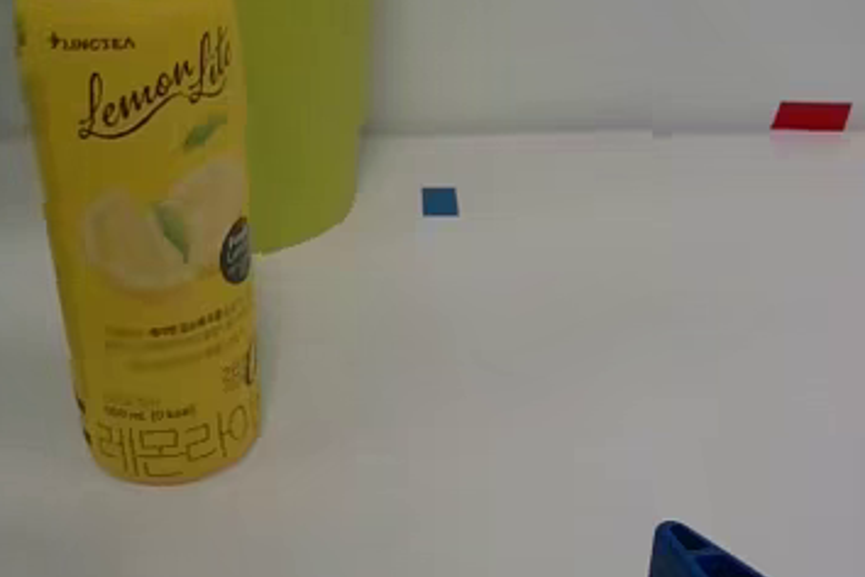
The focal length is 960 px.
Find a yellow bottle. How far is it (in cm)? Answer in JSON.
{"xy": [152, 196], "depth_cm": 26.9}
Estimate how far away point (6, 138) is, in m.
0.62
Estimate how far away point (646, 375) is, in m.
0.37
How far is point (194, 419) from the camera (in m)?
0.31
